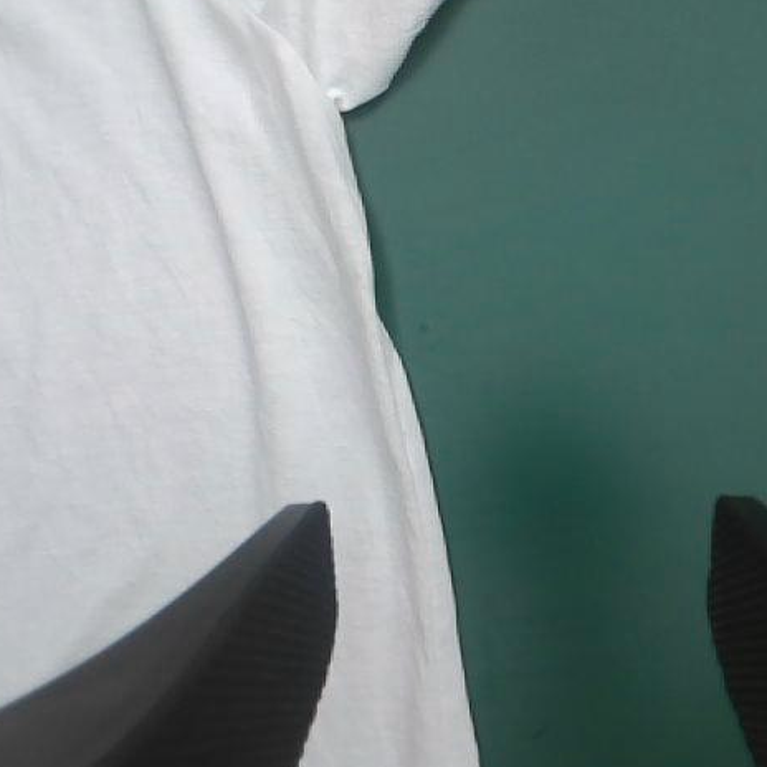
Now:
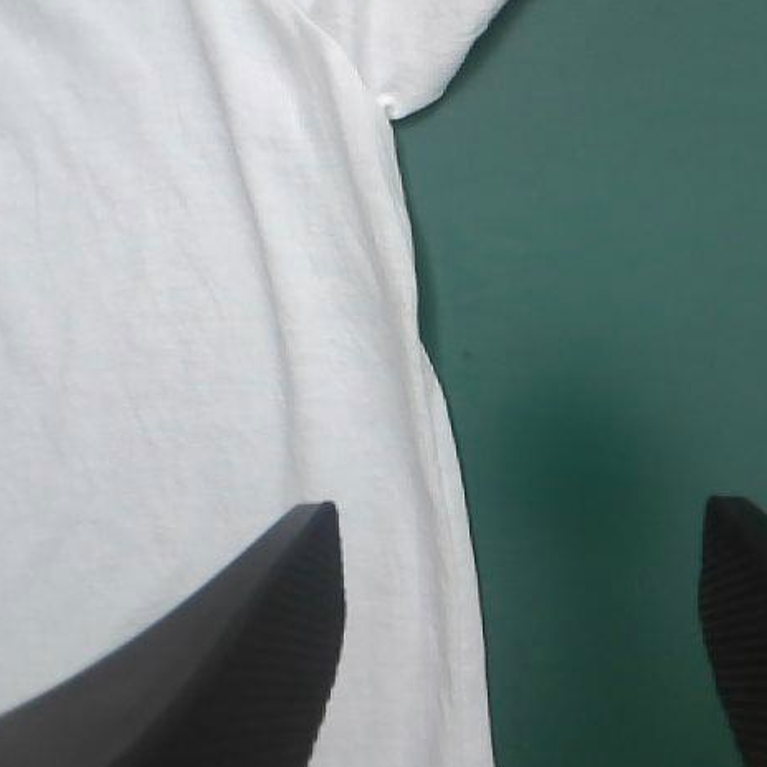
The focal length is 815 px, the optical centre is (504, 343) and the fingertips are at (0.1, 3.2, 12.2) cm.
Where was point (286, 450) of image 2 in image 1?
[255, 428]
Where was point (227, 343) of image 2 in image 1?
[193, 327]
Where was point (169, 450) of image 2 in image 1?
[140, 433]
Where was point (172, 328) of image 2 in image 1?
[139, 316]
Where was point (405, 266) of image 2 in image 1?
[360, 242]
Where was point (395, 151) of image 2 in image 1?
[346, 139]
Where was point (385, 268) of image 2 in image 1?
[341, 245]
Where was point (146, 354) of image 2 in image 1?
[114, 342]
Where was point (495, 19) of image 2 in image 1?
[435, 16]
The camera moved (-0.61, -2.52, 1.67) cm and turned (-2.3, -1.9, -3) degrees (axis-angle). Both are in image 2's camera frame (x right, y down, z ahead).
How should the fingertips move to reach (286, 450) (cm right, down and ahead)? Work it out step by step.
Match in image 1: (255, 428)
Lens distortion: small
With the camera's turn undone = (255, 428) rotated by (2.3, 1.9, 3) degrees = (282, 382)
Disparity in y = 382 - 450 = -68 px
Pixels from centre = 382 - 343 = 39 px
Depth = (focal length × move down - pixels from centre × move ahead) / disparity = (815 × (-2.52) - 39 × 1.67) / (-68) = (-2053.8 - 65.13) / (-68) = -2118.93 / (-68) = 31.2 cm
Right of the camera = (x - centre x) × depth / focal length = (286 - 504) × 31.2 / 815 = -8.3 cm
Down from the camera = (y - centre y) × depth / focal length = (450 - 343) × 31.2 / 815 = 4.1 cm
Offset = (right, down, depth) - fingertips = (-8.3, 4.1, 31.2) - (0.1, 3.2, 12.2) = (-8.4, 0.9, 19.0) cm
If I closed now, would that point be between the fingertips? no
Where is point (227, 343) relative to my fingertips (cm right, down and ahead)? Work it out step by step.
Match in image 1: (193, 327)
Lens distortion: small
With the camera's turn undone = (193, 327) rotated by (2.3, 1.9, 3) degrees = (225, 279)
Disparity in y = 279 - 343 = -64 px
Pixels from centre = 279 - 343 = -64 px
Depth = (focal length × move down - pixels from centre × move ahead) / disparity = (815 × (-2.52) - (-64) × 1.67) / (-64) = (-2053.8 - (-106.88)) / (-64) = -1946.92 / (-64) = 30.4 cm
Right of the camera = (x - centre x) × depth / focal length = (227 - 504) × 30.4 / 815 = -10.3 cm
Down from the camera = (y - centre y) × depth / focal length = (343 - 343) × 30.4 / 815 = 0.0 cm
Offset = (right, down, depth) - fingertips = (-10.3, 0.0, 30.4) - (0.1, 3.2, 12.2) = (-10.4, -3.2, 18.2) cm
If I closed now, would that point be between the fingertips? no
